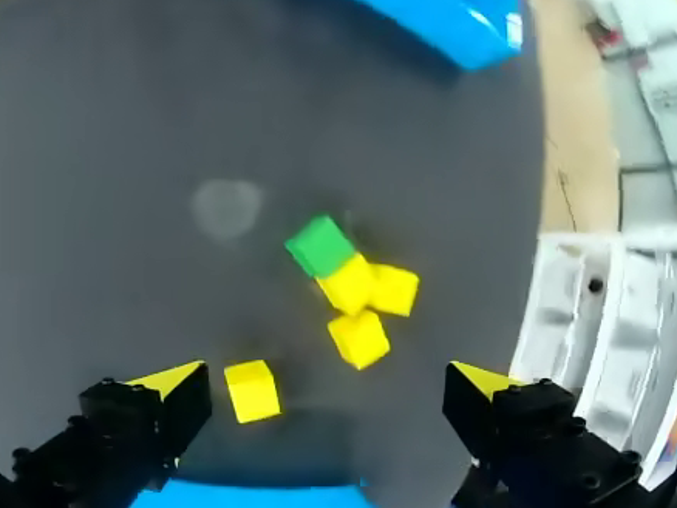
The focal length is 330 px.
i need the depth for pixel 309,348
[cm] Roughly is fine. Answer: 23 cm.
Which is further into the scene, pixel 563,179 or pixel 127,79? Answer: Pixel 563,179.
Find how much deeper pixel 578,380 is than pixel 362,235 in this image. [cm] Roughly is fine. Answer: 65 cm.
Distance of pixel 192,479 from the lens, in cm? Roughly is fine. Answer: 20 cm.
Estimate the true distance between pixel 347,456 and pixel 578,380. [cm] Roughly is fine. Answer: 112 cm.
